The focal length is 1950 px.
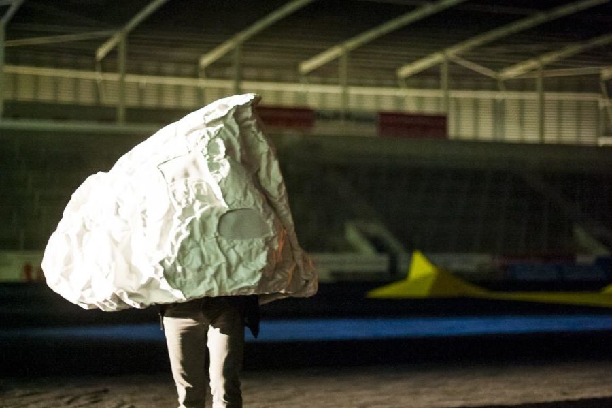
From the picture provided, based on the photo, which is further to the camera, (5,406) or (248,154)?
(5,406)

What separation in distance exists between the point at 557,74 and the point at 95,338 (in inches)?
1897

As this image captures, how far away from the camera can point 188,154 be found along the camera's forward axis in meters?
8.21

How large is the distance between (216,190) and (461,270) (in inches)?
1886

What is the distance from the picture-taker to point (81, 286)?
8359 millimetres

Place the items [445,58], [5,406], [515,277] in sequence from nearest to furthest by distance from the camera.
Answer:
[5,406], [515,277], [445,58]

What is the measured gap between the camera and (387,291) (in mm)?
42531

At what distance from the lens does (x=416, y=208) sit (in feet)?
197

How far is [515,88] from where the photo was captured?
72625 millimetres

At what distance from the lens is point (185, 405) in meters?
8.49

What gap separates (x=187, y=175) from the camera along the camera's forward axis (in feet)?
26.7

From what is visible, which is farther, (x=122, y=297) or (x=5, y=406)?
(x=5, y=406)

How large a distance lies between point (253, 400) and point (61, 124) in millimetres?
36853

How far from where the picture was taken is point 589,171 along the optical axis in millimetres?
61531

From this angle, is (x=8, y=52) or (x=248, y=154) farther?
(x=8, y=52)

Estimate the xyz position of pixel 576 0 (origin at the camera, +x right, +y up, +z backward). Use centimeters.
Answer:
(730, 549, -5256)

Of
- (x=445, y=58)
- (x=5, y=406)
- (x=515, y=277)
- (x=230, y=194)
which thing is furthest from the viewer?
(x=445, y=58)

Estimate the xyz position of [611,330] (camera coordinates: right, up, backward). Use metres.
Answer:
(4.07, -1.69, -25.95)

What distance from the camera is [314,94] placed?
234 ft

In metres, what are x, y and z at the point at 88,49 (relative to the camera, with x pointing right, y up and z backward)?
(-6.97, 4.94, -62.28)

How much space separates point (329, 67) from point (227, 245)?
60.4 meters

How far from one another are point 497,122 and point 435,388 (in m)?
56.7

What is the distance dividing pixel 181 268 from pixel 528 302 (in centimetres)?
3049
